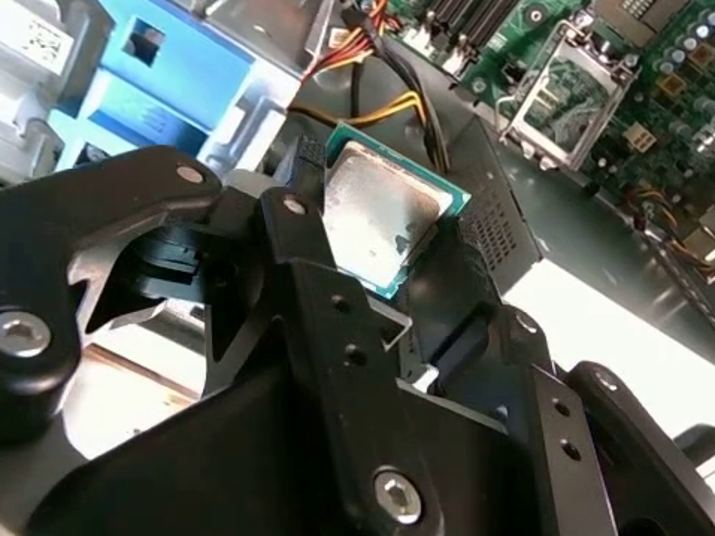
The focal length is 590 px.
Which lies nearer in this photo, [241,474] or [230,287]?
[241,474]

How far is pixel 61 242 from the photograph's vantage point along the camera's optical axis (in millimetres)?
79

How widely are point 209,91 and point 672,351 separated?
0.201 metres

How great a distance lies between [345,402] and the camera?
0.237ft

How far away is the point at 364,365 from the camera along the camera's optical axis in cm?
8.0

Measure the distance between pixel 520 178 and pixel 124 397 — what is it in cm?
35.4

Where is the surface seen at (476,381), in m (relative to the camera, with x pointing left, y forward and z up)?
(-0.023, 0.115, -0.022)

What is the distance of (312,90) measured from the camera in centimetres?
32.9

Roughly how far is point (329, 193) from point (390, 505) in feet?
0.306

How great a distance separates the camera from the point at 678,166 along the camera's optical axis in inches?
13.38

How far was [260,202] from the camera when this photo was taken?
111 millimetres

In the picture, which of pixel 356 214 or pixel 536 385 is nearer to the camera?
pixel 536 385

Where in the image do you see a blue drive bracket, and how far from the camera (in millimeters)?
(157, 72), 166 millimeters

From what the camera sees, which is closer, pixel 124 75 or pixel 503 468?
pixel 503 468

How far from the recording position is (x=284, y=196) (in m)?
0.114

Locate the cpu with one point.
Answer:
(381, 205)

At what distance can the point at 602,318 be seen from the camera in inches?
9.03

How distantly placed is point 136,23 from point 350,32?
0.130 metres

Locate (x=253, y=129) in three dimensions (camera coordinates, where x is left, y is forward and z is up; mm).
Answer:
(32, 182, 43)
